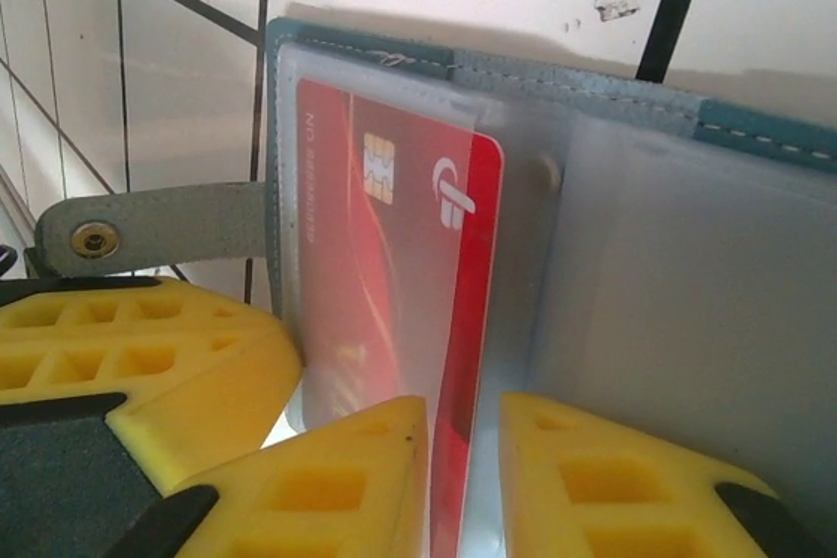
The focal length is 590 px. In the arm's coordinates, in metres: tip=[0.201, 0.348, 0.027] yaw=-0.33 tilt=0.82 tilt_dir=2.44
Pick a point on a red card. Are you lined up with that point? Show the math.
Red card: pixel (399, 185)
Spot straight below the gripper: (475, 416)
Gap right in the picture ≈ -0.015 m
Gap up in the picture ≈ 0.036 m
Picture right, in the arm's axes = (cos(yaw), sin(yaw)) = (cos(-0.33), sin(-0.33)) = (0.946, -0.324)
Picture up, in the arm's axes = (-sin(yaw), cos(yaw)) = (0.324, 0.946)
Move = gap right × picture right + gap up × picture up = -0.015 × (0.946, -0.324) + 0.036 × (0.324, 0.946) = (-0.003, 0.039) m
Goal = tip + move = (0.201, 0.348) + (-0.003, 0.039) = (0.198, 0.387) m
Length of the move = √((-0.003)² + 0.039²) = 0.039 m
Lined up (within 0.02 m)? 0.039 ≥ 0.02, so no
